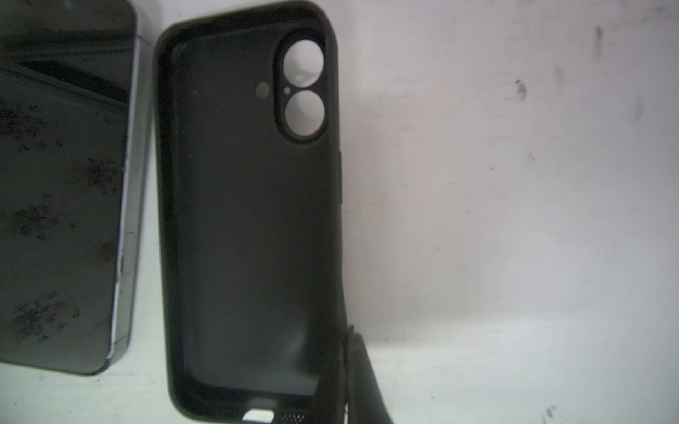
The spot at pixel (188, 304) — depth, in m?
Roughly 0.106 metres.

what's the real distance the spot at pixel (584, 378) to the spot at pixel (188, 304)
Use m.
Roughly 0.185 metres.

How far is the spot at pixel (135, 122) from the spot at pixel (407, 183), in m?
Roughly 0.118 metres.

